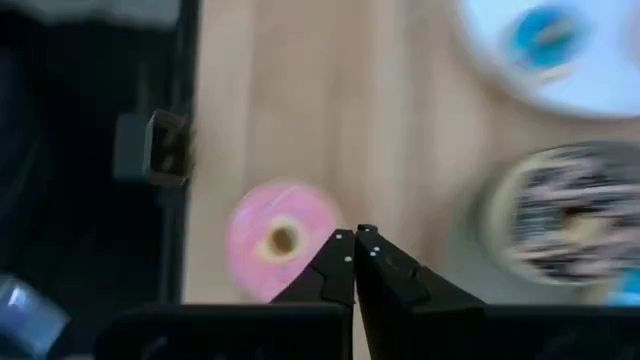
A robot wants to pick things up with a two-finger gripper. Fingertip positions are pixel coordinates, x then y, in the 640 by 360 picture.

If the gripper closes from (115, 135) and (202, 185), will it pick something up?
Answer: Yes

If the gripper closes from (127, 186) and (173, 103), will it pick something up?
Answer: Yes

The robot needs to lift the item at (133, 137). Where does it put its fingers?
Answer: [[155, 199], [166, 101]]

